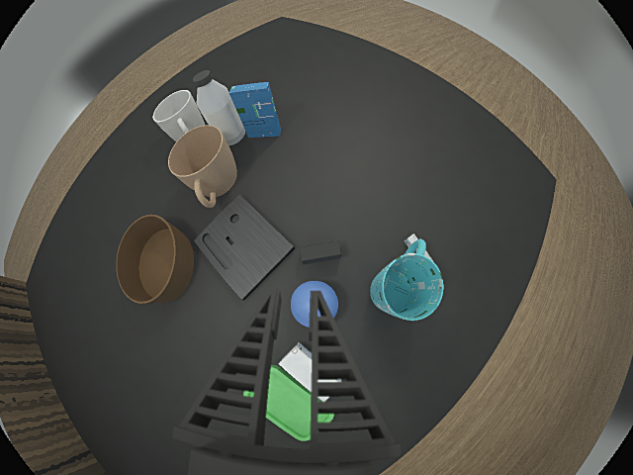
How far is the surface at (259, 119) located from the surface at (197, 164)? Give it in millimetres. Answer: 142 mm.
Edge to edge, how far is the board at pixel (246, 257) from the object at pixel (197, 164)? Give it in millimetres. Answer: 16 mm.
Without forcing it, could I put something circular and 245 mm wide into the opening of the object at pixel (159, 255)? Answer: No.
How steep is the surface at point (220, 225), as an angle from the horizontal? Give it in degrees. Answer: 0°.
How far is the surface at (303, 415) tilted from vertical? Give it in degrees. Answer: 90°.
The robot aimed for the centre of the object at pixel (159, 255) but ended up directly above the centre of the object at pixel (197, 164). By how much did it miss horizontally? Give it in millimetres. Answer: 186 mm.
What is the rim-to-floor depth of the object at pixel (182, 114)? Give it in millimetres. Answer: 85 mm.
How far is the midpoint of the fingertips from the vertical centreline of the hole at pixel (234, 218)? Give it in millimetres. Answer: 174 mm.
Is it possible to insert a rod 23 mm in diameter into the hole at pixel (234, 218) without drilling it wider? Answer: No.
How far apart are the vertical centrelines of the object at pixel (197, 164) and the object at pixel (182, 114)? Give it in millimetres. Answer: 173 mm.
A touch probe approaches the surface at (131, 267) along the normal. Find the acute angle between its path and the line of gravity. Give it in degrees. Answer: 86°.
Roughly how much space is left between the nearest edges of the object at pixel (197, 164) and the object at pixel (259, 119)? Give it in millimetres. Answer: 52 mm.
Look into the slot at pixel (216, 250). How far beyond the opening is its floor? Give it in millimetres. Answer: 6 mm.
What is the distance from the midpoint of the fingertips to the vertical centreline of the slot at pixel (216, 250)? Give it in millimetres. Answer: 166 mm.
